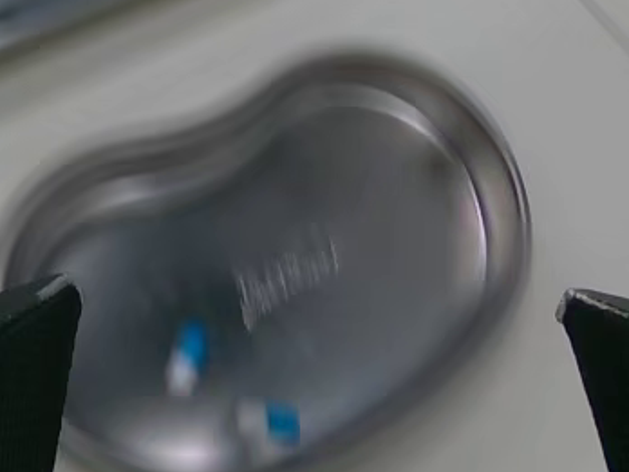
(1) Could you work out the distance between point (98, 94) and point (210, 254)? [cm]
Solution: Looks like 6.6 centimeters.
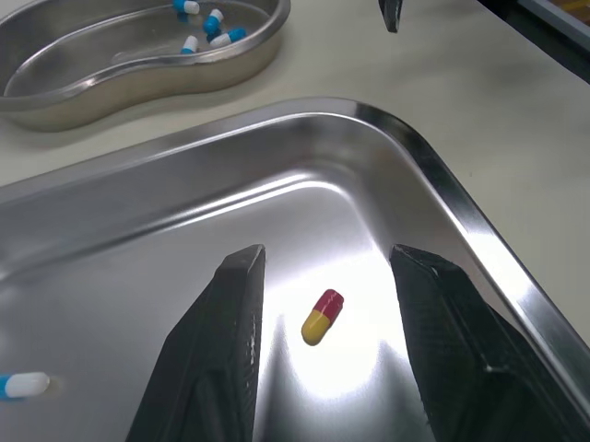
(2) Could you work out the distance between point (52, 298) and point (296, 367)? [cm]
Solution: Looks like 9.9 centimeters.
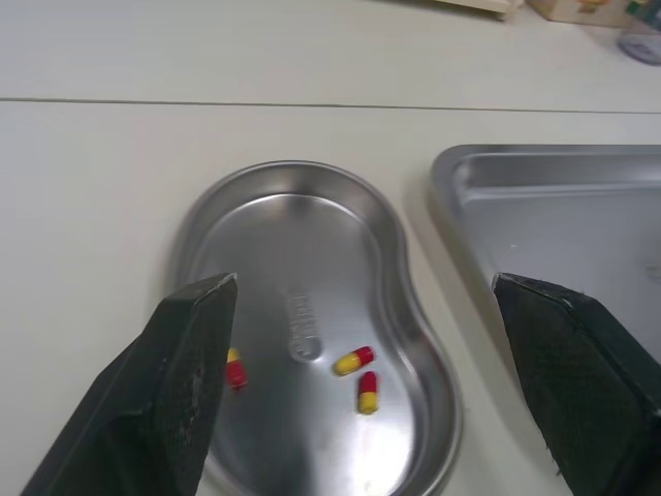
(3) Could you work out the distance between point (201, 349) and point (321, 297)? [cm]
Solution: Looks like 13.6 centimeters.
